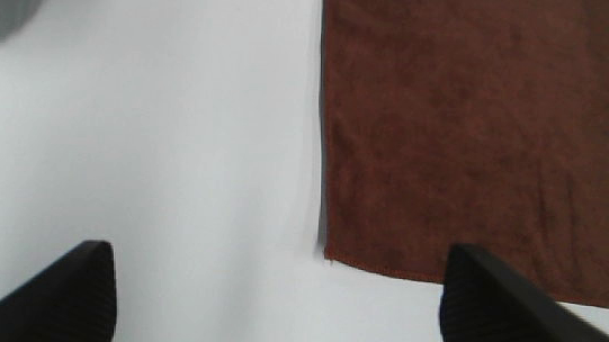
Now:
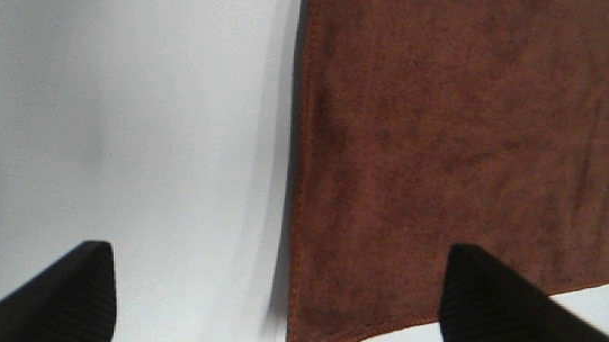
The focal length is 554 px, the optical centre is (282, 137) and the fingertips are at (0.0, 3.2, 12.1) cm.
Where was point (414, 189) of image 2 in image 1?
[403, 187]
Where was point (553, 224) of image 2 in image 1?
[526, 238]
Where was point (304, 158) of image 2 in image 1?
[330, 152]
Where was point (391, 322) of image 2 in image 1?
[401, 272]
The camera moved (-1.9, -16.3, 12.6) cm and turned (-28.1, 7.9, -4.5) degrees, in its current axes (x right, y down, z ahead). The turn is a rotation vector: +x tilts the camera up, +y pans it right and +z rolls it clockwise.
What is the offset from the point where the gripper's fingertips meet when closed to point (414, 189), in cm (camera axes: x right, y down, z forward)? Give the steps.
Match in image 1: (403, 187)
Lens distortion: small
With the camera's turn undone = (403, 187) rotated by (28.1, -7.9, 4.5) degrees = (336, -88)
Disparity in y = -88 - 189 = -277 px
Pixels from centre = -88 - 137 = -225 px
Depth = (focal length · move down - pixels from centre · move ahead) / disparity = (554 · (-16.3) - (-225) · 12.6) / (-277) = (-9030.2 - (-2835)) / (-277) = -6195.2 / (-277) = 22.4 cm
Right of the camera = (x - centre x) · depth / focal length = (414 - 282) · 22.4 / 554 = 5.3 cm
Down from the camera = (y - centre y) · depth / focal length = (189 - 137) · 22.4 / 554 = 2.1 cm
Offset = (right, down, depth) - fingertips = (5.3, 2.1, 22.4) - (0.0, 3.2, 12.1) = (5.3, -1.1, 10.3) cm
Would closing now pinch that exact spot? no
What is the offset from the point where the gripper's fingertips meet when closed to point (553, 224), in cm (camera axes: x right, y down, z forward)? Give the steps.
Match in image 1: (526, 238)
Lens distortion: small
With the camera's turn undone = (526, 238) rotated by (28.1, -7.9, 4.5) degrees = (446, -23)
Disparity in y = -23 - 224 = -247 px
Pixels from centre = -23 - 137 = -160 px
Depth = (focal length · move down - pixels from centre · move ahead) / disparity = (554 · (-16.3) - (-160) · 12.6) / (-247) = (-9030.2 - (-2016)) / (-247) = -7014.2 / (-247) = 28.4 cm
Right of the camera ≈ 13.7 cm
Down from the camera ≈ 4.4 cm
Offset = (right, down, depth) - fingertips = (13.7, 4.4, 28.4) - (0.0, 3.2, 12.1) = (13.7, 1.2, 16.3) cm
Would closing now pinch that exact spot? no
